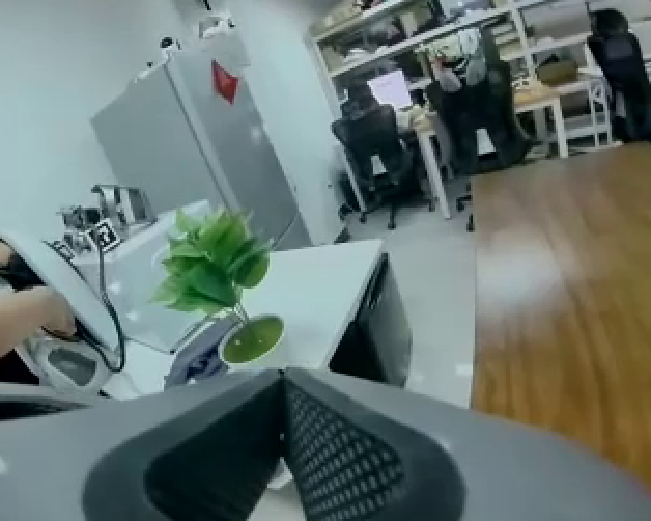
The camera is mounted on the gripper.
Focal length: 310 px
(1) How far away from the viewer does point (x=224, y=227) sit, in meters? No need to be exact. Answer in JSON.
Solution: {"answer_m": 0.38}
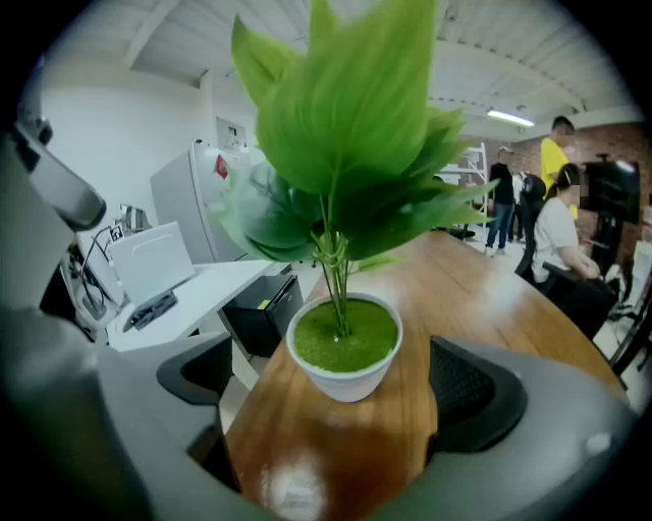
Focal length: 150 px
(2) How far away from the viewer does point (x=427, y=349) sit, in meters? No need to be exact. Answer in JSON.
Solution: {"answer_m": 0.18}
